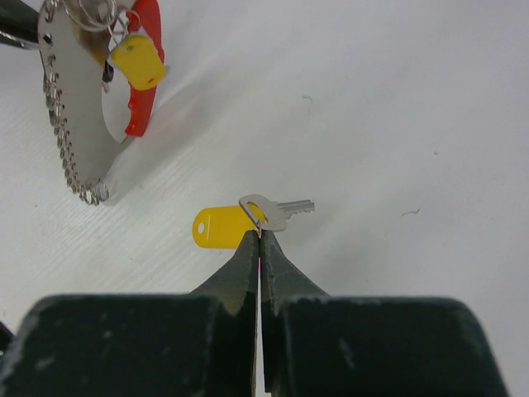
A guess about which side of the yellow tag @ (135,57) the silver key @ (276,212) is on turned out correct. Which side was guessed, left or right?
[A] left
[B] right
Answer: B
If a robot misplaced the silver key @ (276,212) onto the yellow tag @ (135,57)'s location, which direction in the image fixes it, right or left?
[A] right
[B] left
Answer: A
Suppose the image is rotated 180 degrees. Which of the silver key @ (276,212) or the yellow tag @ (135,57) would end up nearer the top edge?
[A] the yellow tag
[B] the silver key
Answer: B
